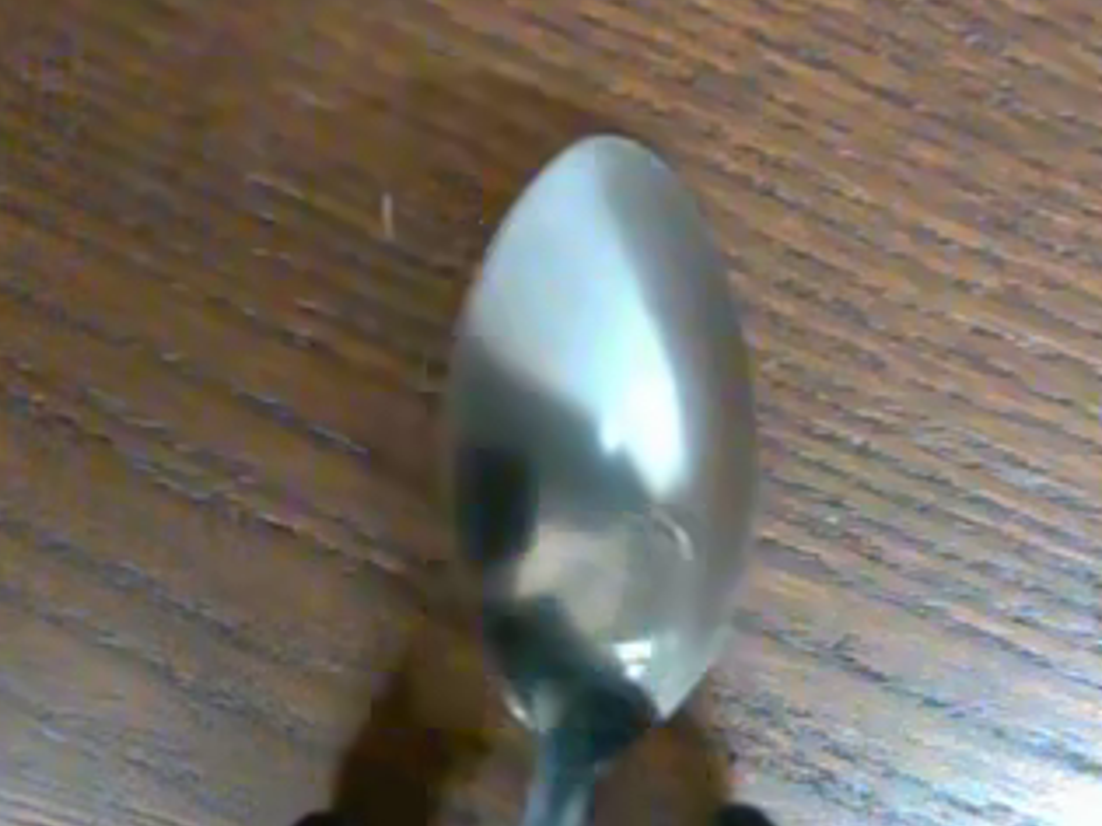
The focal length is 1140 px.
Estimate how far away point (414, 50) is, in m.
0.084
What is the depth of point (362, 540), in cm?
9.2
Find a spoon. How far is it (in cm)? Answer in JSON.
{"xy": [603, 428], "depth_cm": 8.0}
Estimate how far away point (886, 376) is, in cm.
8.9
